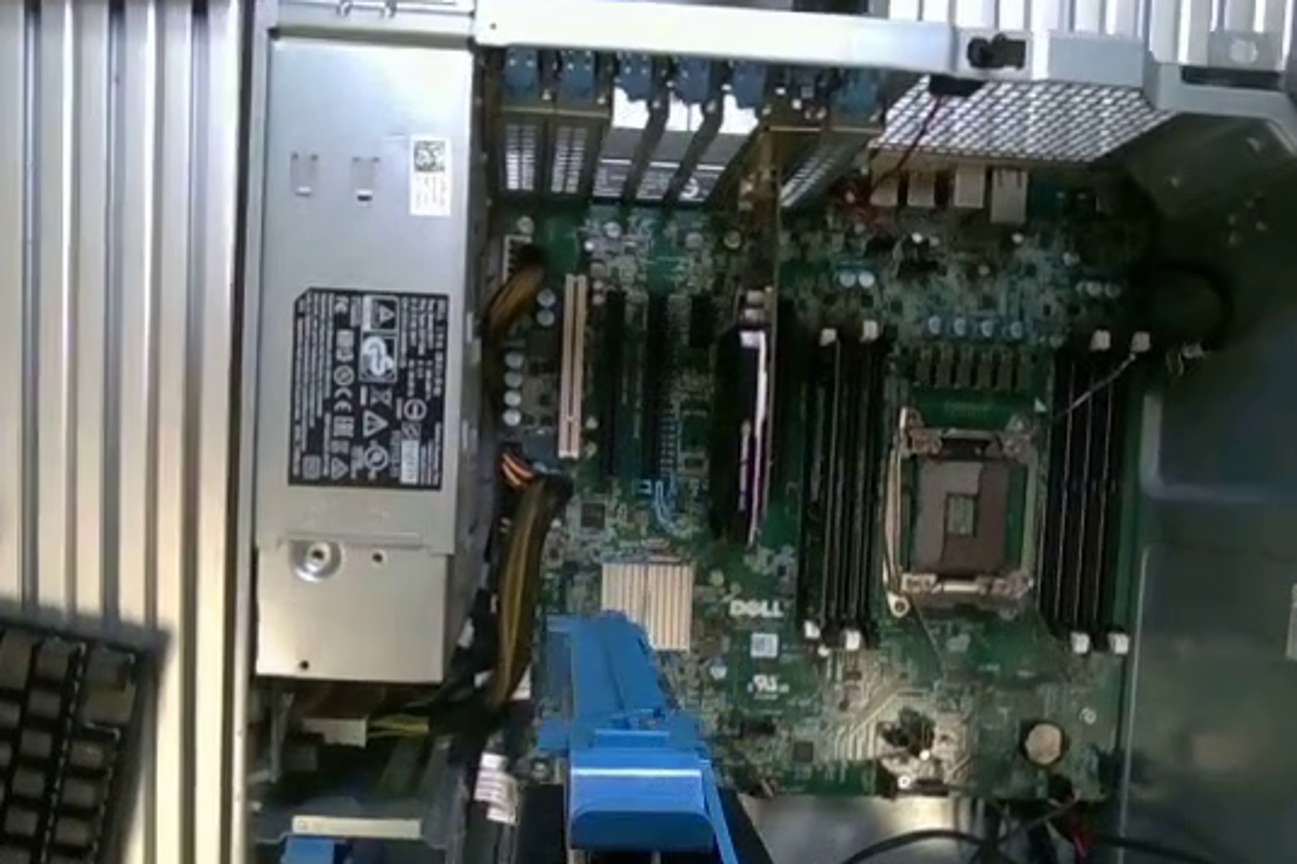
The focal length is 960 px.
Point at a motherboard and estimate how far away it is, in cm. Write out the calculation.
Pixel: (852, 477)
Edges: (822, 209), (830, 793)
Size in the image = √((830 - 822)² + (793 - 209)²) = 584 px
Physical size ≈ 29.0 cm
Distance from the camera = focal length · physical size / size in the image = 960 · 29.0 / 584 = 47.7 cm
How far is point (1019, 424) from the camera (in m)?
0.474
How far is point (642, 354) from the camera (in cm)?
46.4
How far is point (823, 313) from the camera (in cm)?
46.5
